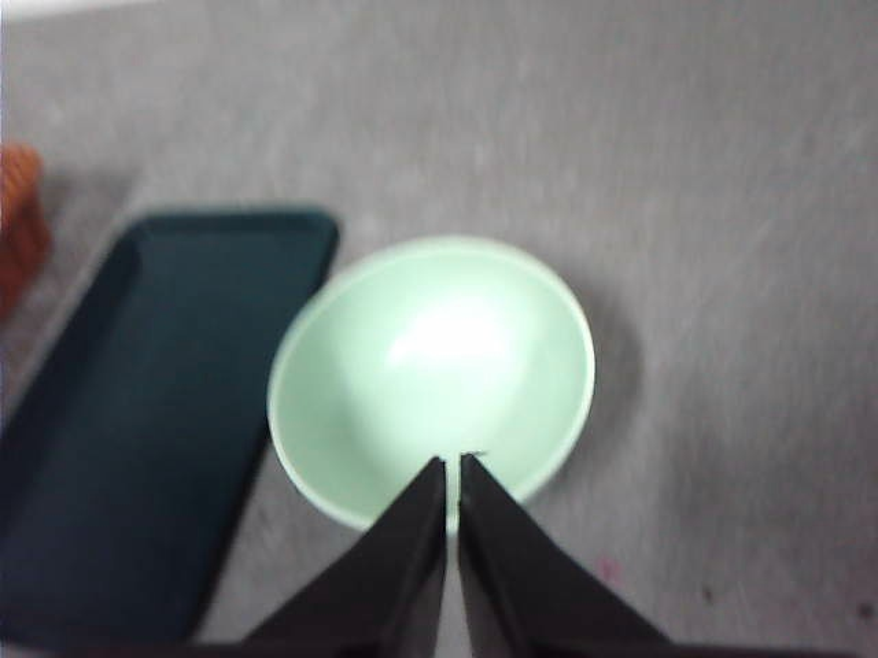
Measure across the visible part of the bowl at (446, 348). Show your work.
Real span ≈ 13.1 cm
Opposite edges: (277, 454), (584, 316)
Span in the image = √((584 − 277)² + (454 − 316)²) = 337 px
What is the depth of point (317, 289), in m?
0.351
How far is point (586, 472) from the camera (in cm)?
26.6
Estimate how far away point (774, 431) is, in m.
0.258
